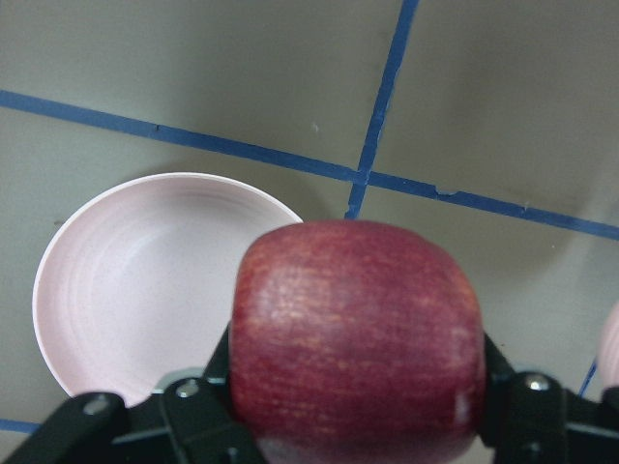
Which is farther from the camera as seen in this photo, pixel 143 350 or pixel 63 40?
pixel 143 350

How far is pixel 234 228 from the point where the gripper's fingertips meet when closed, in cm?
16.5

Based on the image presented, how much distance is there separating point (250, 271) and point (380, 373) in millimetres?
46

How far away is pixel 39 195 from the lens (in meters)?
0.291

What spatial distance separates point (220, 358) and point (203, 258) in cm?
19.2

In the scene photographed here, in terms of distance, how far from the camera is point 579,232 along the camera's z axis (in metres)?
0.343

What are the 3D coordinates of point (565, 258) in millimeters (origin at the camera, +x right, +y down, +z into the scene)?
(191, 22, 348)

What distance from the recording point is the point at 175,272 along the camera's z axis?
12.19 inches

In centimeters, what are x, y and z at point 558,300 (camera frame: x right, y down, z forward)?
(19.1, 5.6, 35.8)

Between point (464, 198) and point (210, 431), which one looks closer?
point (210, 431)

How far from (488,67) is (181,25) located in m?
0.198

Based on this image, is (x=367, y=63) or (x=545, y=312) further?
(x=545, y=312)

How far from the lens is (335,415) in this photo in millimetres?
108

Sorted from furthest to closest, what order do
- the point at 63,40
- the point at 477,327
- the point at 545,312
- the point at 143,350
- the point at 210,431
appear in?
the point at 545,312
the point at 143,350
the point at 63,40
the point at 477,327
the point at 210,431

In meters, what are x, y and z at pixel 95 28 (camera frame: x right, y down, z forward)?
(-0.132, -0.120, 0.267)

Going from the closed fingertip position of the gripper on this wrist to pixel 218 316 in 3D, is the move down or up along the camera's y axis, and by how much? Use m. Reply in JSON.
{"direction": "down", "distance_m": 0.023}

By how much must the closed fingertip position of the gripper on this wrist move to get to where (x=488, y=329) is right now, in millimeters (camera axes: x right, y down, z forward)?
(125, 40, 200)

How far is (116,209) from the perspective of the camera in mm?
280

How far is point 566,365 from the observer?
14.89 inches

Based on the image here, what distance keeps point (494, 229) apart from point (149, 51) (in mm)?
263

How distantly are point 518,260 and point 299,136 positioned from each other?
0.191m

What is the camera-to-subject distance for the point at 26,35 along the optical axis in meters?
0.264

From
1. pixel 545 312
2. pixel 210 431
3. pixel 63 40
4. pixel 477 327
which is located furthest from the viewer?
pixel 545 312

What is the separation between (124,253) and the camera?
301mm

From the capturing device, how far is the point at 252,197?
282 millimetres

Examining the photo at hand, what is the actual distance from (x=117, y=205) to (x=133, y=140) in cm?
4.3

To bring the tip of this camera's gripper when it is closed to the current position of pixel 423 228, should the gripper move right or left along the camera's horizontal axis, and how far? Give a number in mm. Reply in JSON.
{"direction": "right", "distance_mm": 65}
